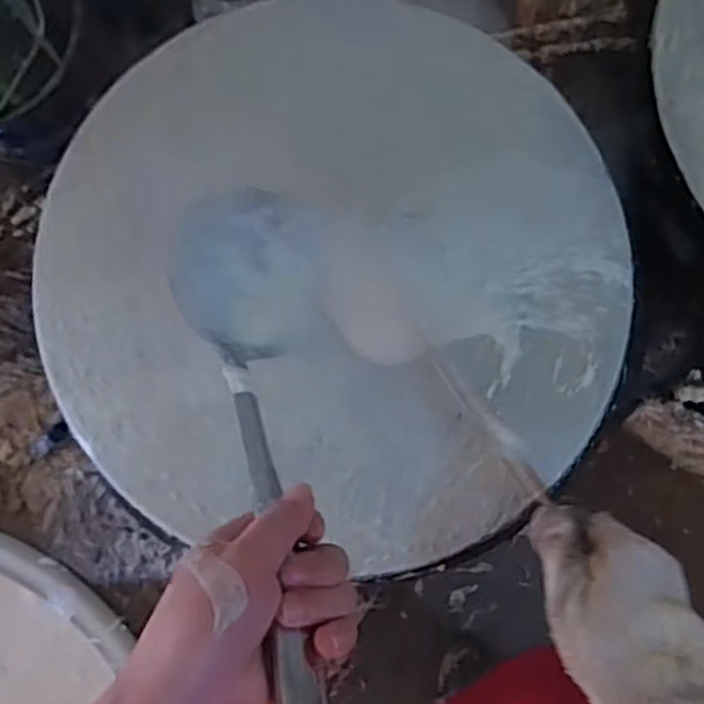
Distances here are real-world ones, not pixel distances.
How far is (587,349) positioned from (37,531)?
0.59m

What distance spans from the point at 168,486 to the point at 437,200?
0.26 meters

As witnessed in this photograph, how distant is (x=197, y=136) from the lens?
1.786 feet

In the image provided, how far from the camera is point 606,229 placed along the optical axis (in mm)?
508

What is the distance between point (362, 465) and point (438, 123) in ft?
0.75

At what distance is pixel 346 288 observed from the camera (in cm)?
50.4

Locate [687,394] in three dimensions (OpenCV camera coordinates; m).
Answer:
(0.266, 0.033, 0.568)

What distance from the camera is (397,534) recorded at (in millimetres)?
489

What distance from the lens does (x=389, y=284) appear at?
19.96 inches

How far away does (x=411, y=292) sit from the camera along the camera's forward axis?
50.7 centimetres

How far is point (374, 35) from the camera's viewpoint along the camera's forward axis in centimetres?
54.7

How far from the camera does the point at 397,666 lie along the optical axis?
1.26m

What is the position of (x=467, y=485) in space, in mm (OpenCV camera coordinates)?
(77, 88, 488)

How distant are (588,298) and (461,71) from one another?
0.17 metres

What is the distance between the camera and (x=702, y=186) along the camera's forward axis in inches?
19.73

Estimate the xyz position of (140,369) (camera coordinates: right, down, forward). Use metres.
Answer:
(-0.128, 0.017, 0.540)

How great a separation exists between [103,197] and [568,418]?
0.33 m
